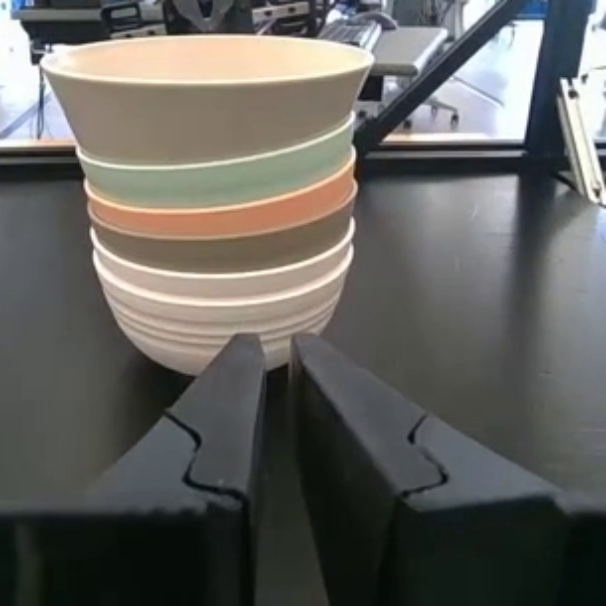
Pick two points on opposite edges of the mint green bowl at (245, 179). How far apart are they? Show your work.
True size ≈ 13.1 cm
Edge pixels: (91, 184), (348, 154)
Size in the image = √((348 − 91)² + (184 − 154)²) = 259 px
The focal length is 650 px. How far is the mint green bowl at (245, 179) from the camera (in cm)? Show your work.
Distance from the camera = focal length × true size ÷ size in the image = 650 × 13.1 ÷ 259 = 32.9 cm
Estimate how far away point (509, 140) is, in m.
0.792
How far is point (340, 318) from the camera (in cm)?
45.6
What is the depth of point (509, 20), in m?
0.697
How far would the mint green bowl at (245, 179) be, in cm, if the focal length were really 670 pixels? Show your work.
Distance from the camera = focal length × true size ÷ size in the image = 670 × 13.1 ÷ 259 = 33.9 cm
